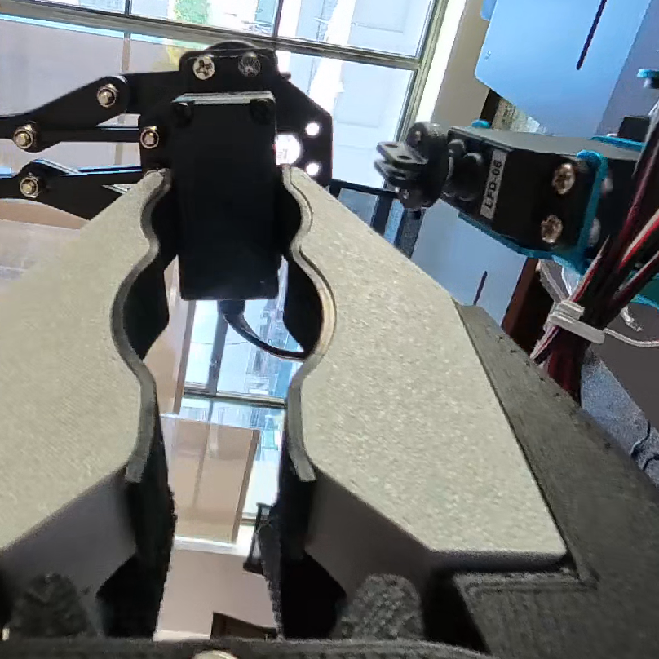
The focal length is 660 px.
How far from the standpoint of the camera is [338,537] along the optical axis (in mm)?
75

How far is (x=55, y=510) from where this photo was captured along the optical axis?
67 millimetres

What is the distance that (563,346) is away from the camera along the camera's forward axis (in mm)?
170

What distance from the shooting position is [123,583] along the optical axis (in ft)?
2.003

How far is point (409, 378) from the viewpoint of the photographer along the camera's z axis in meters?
0.087

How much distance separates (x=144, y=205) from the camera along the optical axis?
11.2cm
